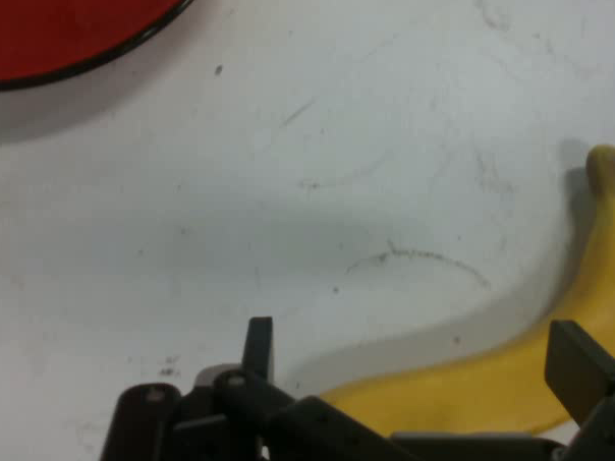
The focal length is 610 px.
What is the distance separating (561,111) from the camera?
0.309m

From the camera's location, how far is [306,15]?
0.312 meters

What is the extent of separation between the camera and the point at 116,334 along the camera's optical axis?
287 millimetres

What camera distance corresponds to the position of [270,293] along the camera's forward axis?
292 millimetres

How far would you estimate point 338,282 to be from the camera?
294mm

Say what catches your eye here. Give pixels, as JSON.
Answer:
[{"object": "banana", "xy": [486, 384]}]

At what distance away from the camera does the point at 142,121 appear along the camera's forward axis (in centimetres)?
30.1

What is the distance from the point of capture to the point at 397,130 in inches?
12.01

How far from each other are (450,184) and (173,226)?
136 mm

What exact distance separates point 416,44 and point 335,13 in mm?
44

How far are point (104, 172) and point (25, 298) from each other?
0.226ft

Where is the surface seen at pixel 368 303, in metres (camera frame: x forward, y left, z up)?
(0.293, -0.029, -0.035)

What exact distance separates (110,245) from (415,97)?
166 millimetres

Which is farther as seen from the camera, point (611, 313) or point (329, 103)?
point (329, 103)

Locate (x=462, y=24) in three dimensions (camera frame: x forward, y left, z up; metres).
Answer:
(0.314, -0.079, 0.104)

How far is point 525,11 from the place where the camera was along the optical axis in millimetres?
316

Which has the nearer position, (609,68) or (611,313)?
(611,313)
